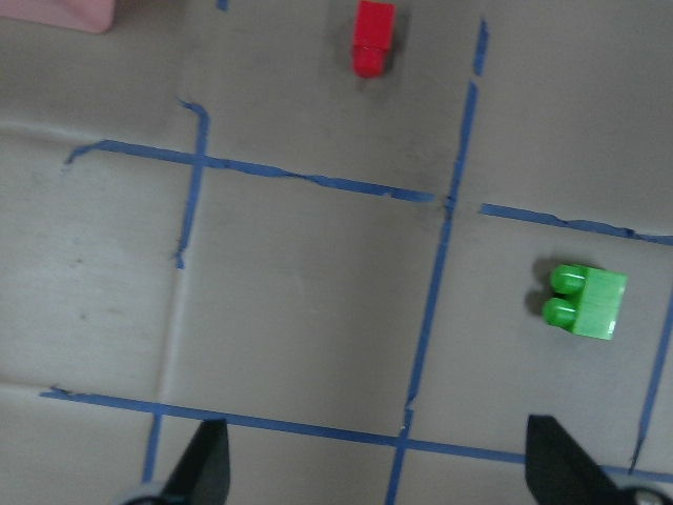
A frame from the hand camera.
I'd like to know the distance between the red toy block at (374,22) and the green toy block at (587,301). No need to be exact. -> 0.31 m.
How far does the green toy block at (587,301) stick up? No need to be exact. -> 0.03 m.
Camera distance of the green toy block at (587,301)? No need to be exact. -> 0.44 m.
